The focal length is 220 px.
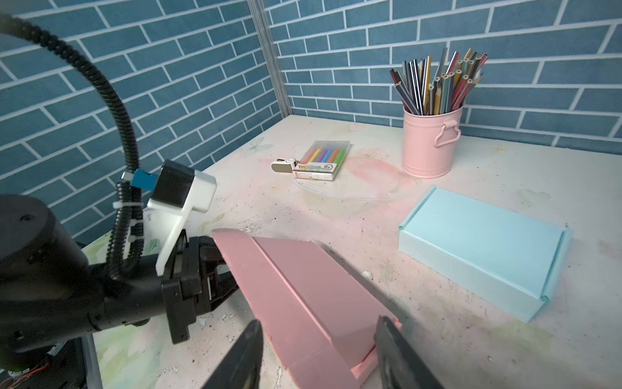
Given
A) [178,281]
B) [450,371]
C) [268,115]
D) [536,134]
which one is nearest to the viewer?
[178,281]

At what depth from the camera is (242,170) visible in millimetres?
610

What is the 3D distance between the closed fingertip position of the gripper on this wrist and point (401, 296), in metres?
0.220

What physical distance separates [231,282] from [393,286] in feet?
0.663

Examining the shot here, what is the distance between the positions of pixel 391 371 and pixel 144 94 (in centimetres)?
75.1

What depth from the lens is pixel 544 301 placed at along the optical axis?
20.7cm

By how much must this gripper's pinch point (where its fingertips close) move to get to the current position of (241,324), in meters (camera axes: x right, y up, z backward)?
(-0.101, -0.102, -0.202)

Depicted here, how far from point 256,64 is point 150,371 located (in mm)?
819

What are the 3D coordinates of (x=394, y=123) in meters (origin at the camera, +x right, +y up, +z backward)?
(0.227, 0.218, -0.636)

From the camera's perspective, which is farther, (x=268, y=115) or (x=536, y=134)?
(x=268, y=115)

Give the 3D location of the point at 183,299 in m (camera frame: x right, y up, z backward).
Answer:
(-0.117, -0.079, -0.193)

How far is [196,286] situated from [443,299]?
10.73 inches

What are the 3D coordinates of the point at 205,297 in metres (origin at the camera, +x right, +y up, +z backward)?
(-0.113, -0.089, -0.223)

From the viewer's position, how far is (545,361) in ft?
0.680

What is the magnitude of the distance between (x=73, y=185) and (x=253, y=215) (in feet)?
1.483

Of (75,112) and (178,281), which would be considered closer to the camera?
(178,281)

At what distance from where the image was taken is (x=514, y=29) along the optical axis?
383 millimetres

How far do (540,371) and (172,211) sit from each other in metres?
0.362

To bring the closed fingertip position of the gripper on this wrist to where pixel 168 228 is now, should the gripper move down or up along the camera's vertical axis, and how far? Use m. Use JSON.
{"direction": "up", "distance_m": 0.030}

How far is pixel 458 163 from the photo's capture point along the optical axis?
1.436 feet

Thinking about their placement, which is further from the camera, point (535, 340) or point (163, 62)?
point (163, 62)

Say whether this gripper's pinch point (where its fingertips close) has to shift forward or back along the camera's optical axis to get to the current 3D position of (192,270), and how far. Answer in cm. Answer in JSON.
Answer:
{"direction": "forward", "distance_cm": 10.2}

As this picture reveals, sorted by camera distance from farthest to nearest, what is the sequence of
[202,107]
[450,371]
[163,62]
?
[202,107], [163,62], [450,371]

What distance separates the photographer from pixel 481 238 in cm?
26.5

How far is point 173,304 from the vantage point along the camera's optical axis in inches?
7.36

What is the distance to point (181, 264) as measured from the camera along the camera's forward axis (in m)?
0.203

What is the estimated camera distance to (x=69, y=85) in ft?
1.551
